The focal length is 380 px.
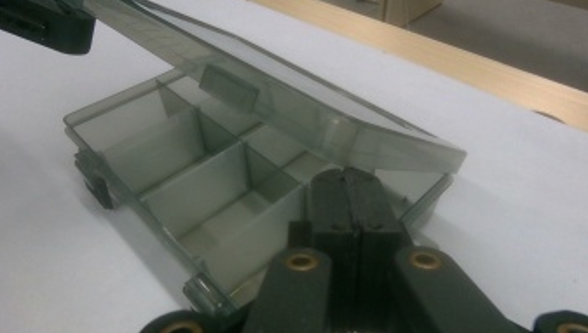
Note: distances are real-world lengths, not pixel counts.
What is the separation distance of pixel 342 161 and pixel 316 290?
0.140 ft

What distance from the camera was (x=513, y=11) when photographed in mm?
2012

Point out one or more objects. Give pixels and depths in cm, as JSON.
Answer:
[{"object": "tray", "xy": [201, 182], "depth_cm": 20.8}, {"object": "lid", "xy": [288, 96], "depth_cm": 10.5}]

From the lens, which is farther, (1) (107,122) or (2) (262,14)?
(2) (262,14)

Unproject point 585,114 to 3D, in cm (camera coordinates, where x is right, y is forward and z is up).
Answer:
(26.0, 32.6, 4.7)

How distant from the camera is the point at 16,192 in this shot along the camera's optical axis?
253mm

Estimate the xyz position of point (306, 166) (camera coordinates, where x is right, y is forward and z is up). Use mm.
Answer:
(9, 260, 0)

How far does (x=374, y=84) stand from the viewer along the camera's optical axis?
13.03 inches

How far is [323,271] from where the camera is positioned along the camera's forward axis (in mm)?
67

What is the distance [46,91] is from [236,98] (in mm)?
292

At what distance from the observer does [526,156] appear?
0.262 meters

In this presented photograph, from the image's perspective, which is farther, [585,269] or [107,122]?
[107,122]

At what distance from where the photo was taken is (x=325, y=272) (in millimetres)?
67

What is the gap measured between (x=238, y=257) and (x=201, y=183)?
0.051 m

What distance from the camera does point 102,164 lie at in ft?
0.692

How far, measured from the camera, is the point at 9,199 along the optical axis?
24.9cm

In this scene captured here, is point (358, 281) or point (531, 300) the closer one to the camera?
point (358, 281)

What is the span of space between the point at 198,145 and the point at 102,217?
7.3cm
